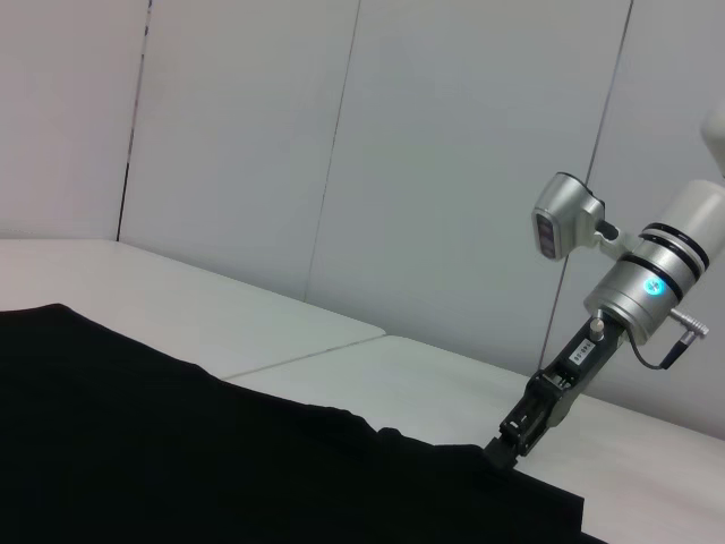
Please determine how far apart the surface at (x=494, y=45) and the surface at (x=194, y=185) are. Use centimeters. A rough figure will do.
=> approx. 51cm
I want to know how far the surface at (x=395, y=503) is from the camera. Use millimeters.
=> approx. 469mm
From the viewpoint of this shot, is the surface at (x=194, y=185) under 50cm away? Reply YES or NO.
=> NO
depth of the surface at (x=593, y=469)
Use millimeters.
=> approx. 610mm
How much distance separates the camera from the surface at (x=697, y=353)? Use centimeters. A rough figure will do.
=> approx. 83cm
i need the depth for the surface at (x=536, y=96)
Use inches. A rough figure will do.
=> approx. 35in
